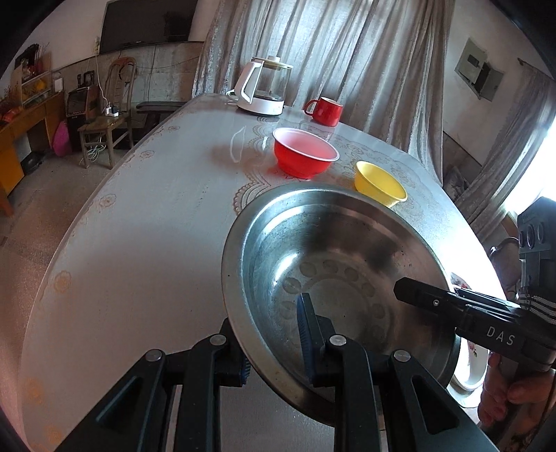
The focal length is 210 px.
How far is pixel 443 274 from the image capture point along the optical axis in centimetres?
13.7

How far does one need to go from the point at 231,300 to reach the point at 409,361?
0.08 metres

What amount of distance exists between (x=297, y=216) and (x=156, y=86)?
6.989 ft

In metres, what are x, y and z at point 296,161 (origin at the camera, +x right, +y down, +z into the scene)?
(0.029, -0.121, 0.301)

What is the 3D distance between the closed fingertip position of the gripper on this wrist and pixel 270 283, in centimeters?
2.0

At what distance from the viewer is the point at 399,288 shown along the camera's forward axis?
5.64 inches

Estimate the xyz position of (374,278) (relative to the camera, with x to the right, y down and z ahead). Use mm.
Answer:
(88, 32, 177)

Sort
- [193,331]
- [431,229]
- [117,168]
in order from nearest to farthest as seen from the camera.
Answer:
[193,331] → [117,168] → [431,229]

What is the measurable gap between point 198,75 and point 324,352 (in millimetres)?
1965

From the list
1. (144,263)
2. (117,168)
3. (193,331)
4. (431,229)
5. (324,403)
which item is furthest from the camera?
(431,229)

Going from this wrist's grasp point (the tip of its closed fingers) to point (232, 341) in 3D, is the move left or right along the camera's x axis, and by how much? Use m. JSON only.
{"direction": "left", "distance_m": 0.017}

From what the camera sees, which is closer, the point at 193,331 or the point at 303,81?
the point at 193,331

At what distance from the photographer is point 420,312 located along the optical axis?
139 mm

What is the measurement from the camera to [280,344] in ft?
0.42

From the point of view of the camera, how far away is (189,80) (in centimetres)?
133.9

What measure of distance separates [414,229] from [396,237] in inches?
0.76

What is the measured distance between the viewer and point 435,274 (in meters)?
0.14

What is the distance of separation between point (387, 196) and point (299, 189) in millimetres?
243

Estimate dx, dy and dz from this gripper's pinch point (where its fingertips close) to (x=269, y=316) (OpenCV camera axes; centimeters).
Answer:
(-0.5, 1.4, 0.4)

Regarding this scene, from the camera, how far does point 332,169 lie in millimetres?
402

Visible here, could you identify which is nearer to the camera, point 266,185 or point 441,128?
point 266,185

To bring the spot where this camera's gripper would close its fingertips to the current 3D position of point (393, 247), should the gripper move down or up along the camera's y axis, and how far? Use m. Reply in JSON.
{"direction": "up", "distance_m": 0.031}

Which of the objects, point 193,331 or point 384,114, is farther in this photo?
point 384,114

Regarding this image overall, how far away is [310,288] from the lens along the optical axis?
0.16 metres

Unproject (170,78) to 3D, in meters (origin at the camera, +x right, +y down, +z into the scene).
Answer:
(-0.939, -1.450, 1.293)

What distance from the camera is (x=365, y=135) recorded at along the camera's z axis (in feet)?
2.35

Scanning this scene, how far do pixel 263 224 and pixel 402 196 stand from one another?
1.094 ft
